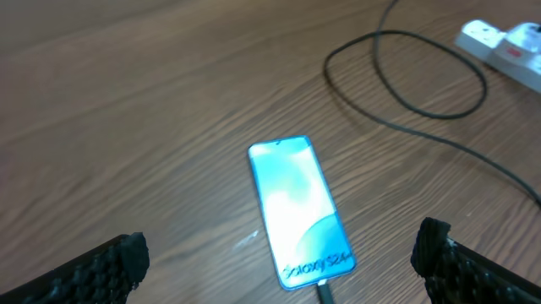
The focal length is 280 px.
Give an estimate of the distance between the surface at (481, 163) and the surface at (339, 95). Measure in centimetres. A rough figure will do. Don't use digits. Twenty centimetres
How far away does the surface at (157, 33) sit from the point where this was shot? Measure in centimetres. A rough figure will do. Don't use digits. Forty-three centimetres
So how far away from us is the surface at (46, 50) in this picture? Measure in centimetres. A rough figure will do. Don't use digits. Forty centimetres
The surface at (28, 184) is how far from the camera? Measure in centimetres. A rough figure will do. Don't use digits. Twenty-nine centimetres
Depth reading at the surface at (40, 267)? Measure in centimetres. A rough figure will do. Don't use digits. Twenty-five centimetres
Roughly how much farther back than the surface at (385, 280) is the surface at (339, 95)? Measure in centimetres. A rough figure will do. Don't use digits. Twelve centimetres
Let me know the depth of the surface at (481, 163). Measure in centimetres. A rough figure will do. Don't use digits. Thirty-four centimetres
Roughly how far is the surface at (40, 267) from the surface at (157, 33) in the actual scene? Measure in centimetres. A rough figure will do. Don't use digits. Thirty-five centimetres
